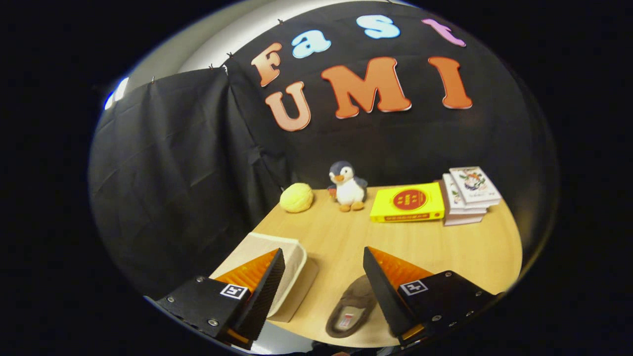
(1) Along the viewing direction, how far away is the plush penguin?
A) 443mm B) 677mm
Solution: B) 677mm
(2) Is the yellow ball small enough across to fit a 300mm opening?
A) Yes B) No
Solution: A) Yes
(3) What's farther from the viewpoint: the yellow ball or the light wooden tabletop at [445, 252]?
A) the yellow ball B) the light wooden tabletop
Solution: A) the yellow ball
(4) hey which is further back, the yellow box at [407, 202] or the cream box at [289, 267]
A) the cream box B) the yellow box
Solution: B) the yellow box
